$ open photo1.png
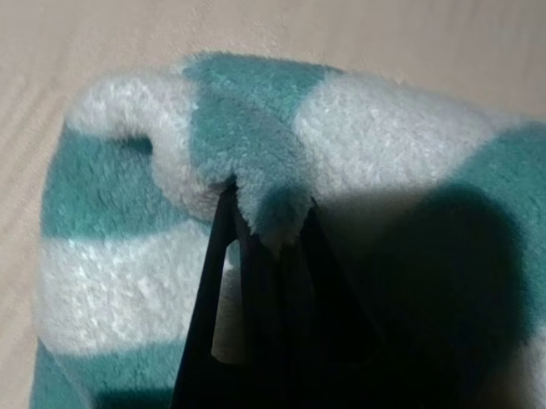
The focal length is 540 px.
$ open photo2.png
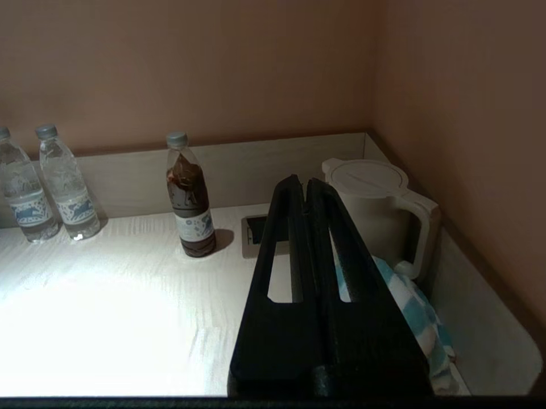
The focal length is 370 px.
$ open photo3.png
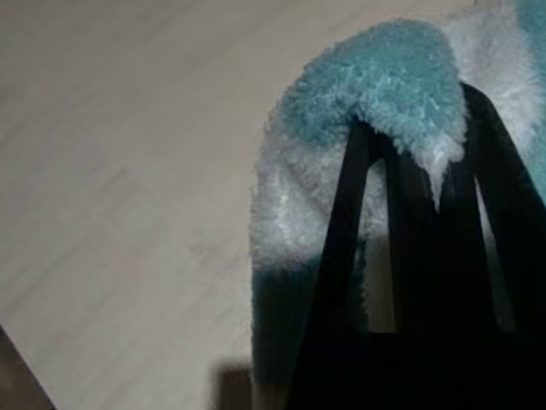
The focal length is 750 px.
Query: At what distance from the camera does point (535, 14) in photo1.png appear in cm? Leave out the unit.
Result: 19.2
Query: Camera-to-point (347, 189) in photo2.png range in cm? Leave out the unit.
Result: 49.7
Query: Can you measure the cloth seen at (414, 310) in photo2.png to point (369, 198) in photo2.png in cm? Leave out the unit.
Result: 15.1
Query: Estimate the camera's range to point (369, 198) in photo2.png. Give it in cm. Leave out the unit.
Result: 47.8
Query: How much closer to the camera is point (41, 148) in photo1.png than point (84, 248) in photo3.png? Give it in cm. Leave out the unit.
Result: 11.3
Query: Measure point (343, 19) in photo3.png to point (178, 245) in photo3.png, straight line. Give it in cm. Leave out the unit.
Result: 11.1
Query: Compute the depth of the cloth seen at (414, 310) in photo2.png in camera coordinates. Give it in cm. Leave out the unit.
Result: 39.5
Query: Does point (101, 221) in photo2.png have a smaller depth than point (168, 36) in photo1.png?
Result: nope
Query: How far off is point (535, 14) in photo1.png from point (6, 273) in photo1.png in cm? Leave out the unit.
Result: 20.4
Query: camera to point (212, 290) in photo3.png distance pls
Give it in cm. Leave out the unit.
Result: 28.7
